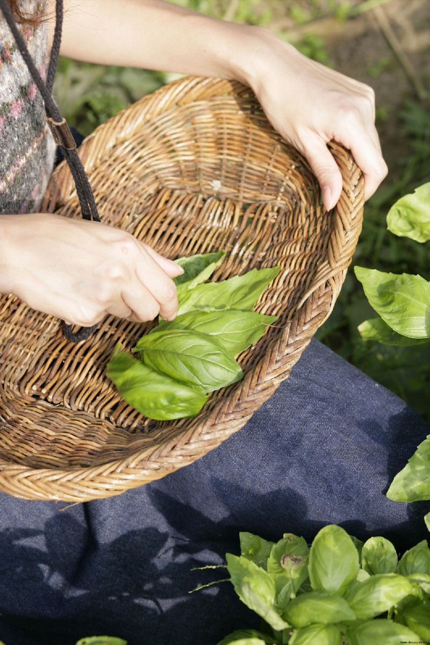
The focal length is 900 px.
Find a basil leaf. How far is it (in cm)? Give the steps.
Position in the image: (223, 327)
Edge pixels: (152, 329), (273, 322)
Size in pixels = √((273 − 152)² + (329 − 322)²) = 121 px
Real size ≈ 9.5 cm
Depth = focal length × real size / size in pixels = 900 × 9.5 / 121 = 70.7 cm
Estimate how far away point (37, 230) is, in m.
0.642
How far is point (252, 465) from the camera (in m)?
0.700
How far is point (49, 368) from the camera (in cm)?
75.6
